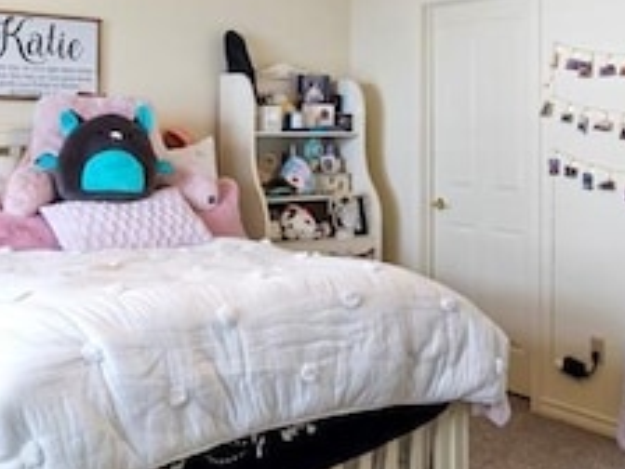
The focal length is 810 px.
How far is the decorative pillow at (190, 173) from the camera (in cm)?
371.3
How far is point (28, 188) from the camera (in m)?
3.244
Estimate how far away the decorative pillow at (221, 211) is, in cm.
365.0
